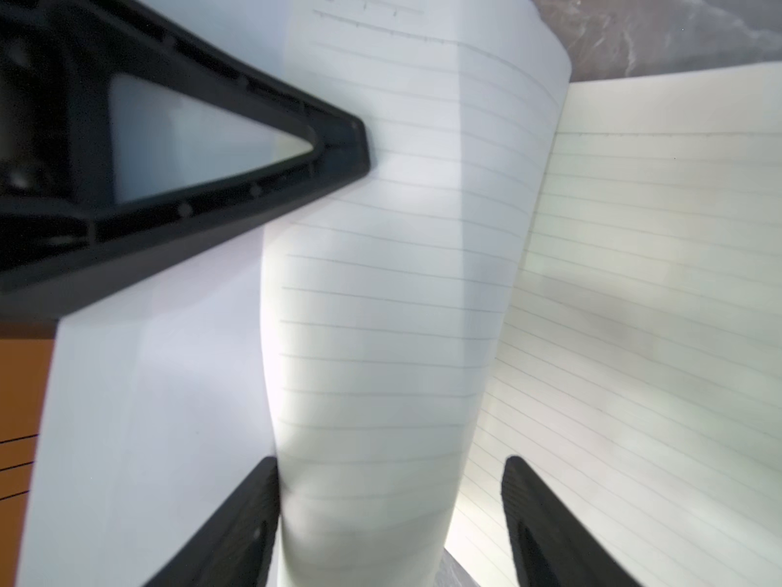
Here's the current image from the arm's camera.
Does the thin lined white page at (391, 263) lie closer than 10cm to the tips of the claw? Yes or no? yes
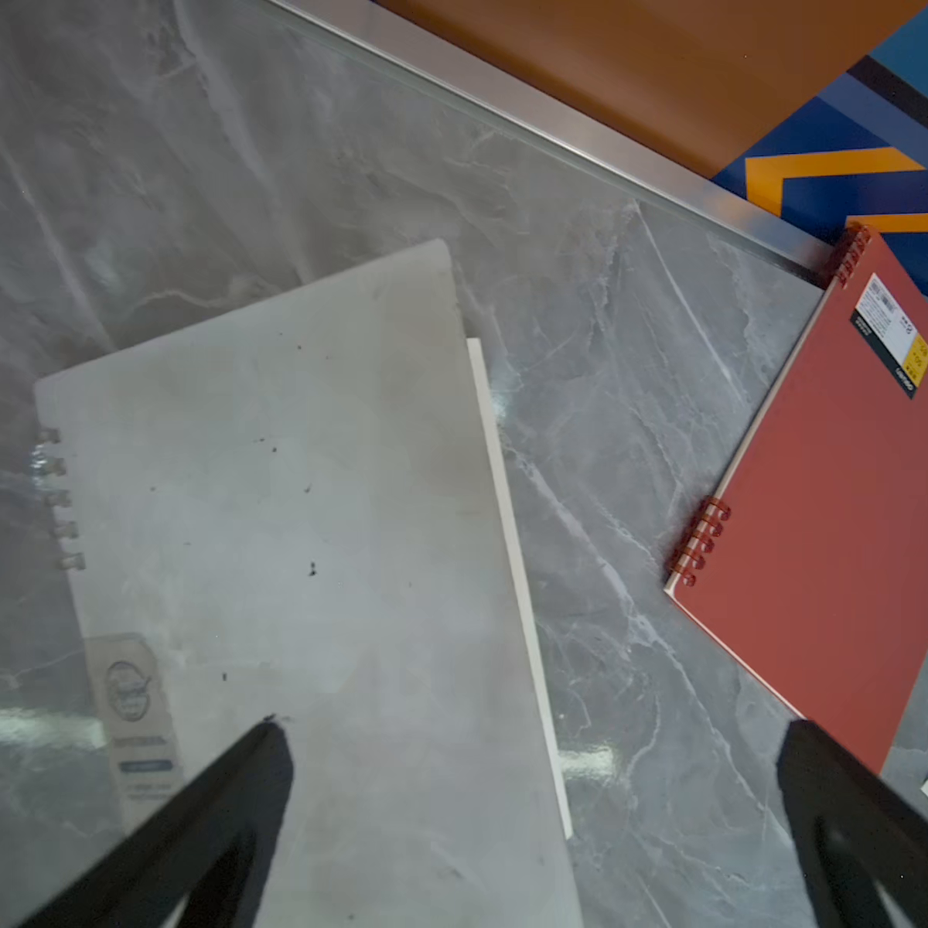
Does the red notebook lie closer than 10cm to the tips of the claw? Yes or no? no
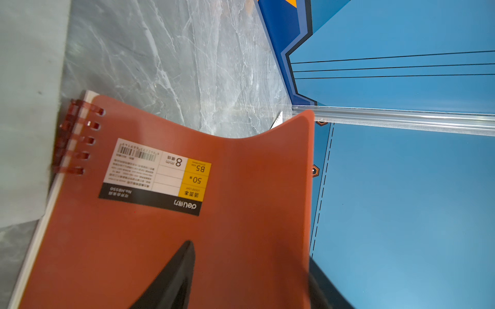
Does the small frosted notebook at (155, 185) lie closer than 5cm to the tips of the claw? Yes or no? no
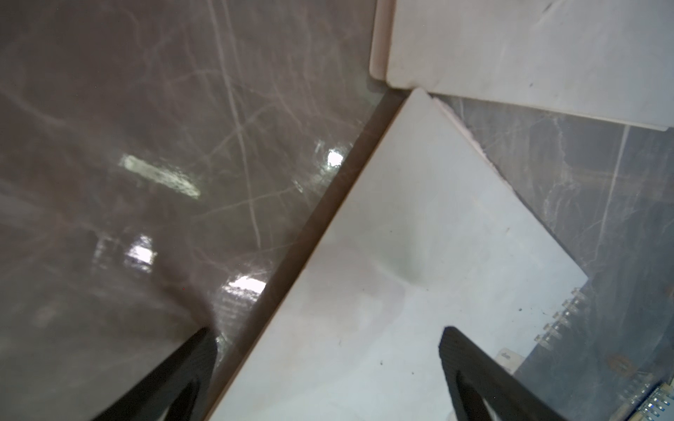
Does the smaller white notebook at (434, 253) lie closer than 4.4cm to the tips of the claw? Yes or no? no
